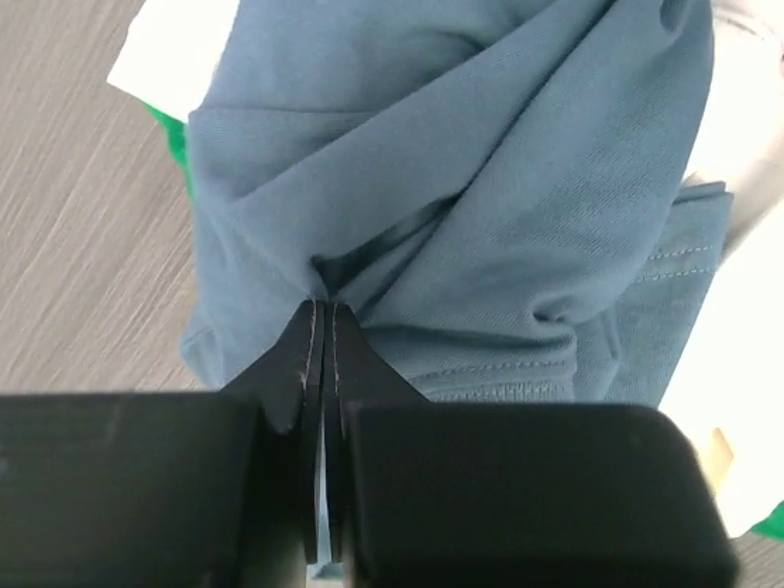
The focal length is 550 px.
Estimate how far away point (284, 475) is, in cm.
5.0
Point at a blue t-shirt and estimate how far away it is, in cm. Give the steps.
Location: (474, 123)
Opposite edges: (187, 142), (689, 158)
Size in pixels = sqrt((689 - 187)**2 + (158 - 142)**2) = 502 px
Physical size ~ 15.6 cm
Distance = focal length * physical size / size in pixels = 550 * 15.6 / 502 = 17.1 cm
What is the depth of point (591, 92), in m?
0.16
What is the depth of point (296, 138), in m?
0.17
